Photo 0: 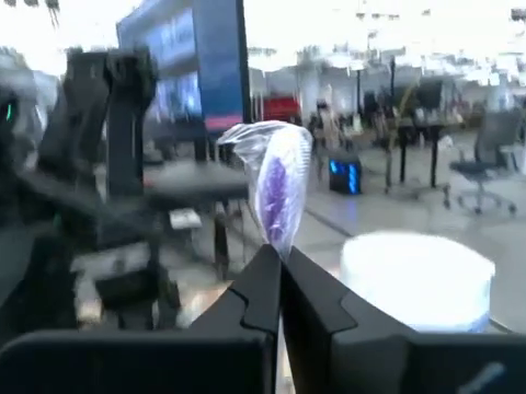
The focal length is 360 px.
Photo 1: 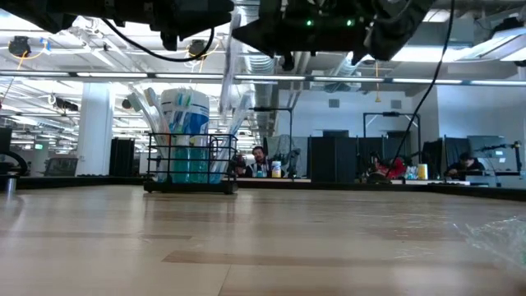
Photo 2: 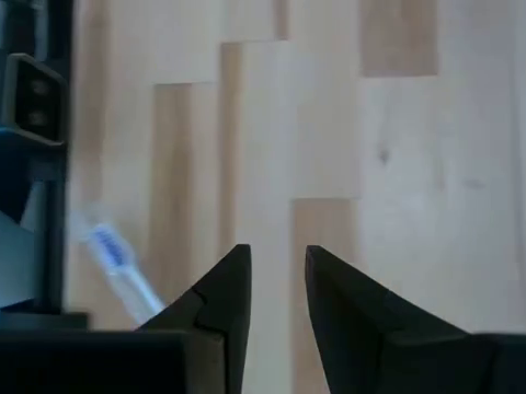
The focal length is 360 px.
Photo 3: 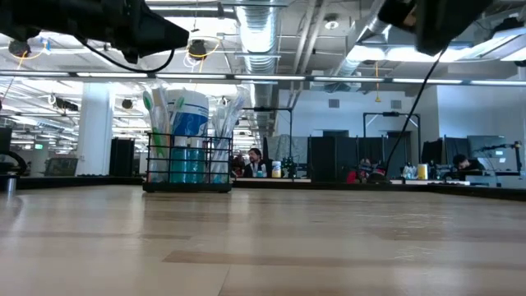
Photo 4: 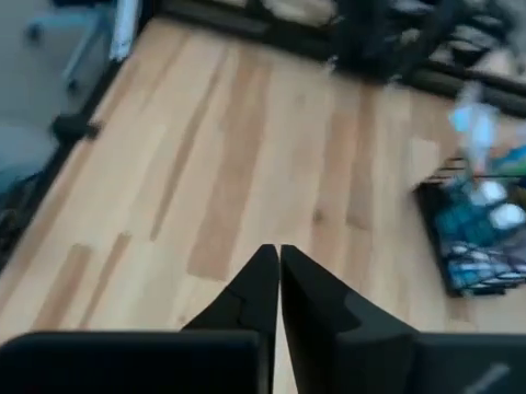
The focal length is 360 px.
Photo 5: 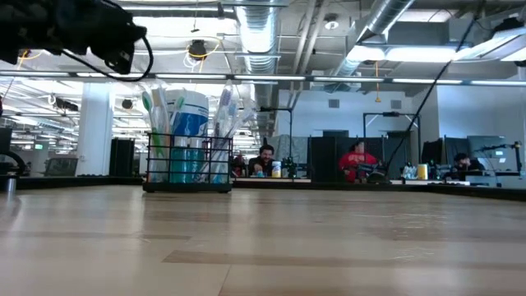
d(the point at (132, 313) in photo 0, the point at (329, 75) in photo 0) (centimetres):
540.5
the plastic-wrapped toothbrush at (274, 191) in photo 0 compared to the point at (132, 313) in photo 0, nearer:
plastic-wrapped toothbrush at (274, 191) in photo 0
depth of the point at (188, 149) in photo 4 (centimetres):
47.4
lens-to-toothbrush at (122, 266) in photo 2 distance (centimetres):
21.2
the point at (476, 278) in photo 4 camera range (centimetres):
41.8
